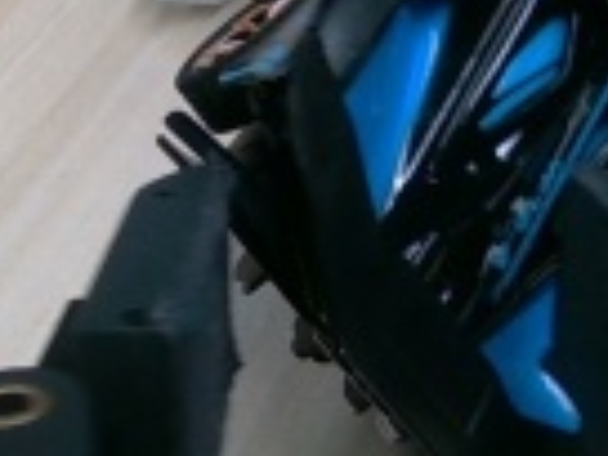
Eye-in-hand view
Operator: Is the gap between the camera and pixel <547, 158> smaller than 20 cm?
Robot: yes
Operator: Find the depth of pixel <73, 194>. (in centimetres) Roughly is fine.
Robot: About 17 cm from the camera.
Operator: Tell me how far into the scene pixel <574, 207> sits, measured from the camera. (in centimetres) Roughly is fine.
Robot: Estimated at 9 cm.
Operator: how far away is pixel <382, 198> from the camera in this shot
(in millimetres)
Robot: About 95 mm.
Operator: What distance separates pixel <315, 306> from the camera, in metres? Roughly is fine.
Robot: 0.10 m from the camera.
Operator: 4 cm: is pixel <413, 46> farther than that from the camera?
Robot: yes
